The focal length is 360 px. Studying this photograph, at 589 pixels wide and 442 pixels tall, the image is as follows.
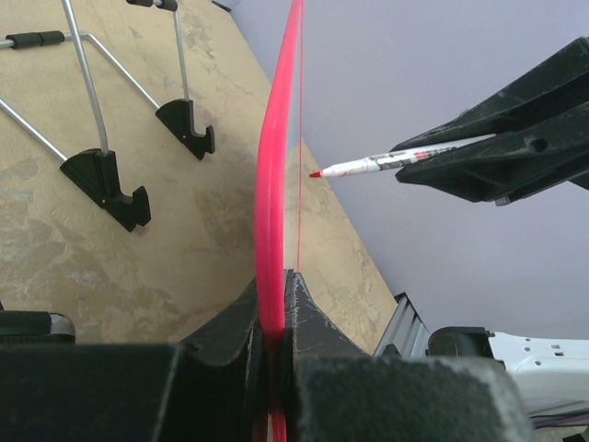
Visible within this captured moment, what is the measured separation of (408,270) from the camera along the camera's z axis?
72.8 centimetres

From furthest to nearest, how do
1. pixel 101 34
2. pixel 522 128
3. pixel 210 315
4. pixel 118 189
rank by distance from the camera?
pixel 101 34 > pixel 210 315 > pixel 118 189 > pixel 522 128

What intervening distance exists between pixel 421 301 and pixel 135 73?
2.083 ft

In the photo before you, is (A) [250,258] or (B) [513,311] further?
(B) [513,311]

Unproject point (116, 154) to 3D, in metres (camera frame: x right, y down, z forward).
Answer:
(-0.170, -0.064, 0.328)

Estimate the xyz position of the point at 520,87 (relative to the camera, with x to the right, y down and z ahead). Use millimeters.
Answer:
(135, -83, 217)

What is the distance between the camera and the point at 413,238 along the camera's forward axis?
712 mm

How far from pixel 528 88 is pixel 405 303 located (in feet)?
1.845

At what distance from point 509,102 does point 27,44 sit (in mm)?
379

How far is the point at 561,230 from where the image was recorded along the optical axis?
606mm

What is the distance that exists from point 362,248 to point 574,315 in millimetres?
386

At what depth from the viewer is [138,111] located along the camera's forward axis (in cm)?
37.9

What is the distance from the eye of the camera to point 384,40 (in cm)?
66.8

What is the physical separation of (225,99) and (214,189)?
0.201 m

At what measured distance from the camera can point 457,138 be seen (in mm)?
229

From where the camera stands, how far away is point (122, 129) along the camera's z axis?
348 millimetres

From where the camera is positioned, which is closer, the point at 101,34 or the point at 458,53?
the point at 101,34

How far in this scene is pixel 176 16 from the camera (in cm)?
34.9

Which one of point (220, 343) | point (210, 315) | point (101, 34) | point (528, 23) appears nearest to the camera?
point (220, 343)

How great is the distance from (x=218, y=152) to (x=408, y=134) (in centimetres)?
38.5

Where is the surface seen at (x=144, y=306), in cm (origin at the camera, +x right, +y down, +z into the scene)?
(-12.1, 6.3, 27.5)

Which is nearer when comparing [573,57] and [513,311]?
[573,57]

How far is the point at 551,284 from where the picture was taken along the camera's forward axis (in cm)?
62.7
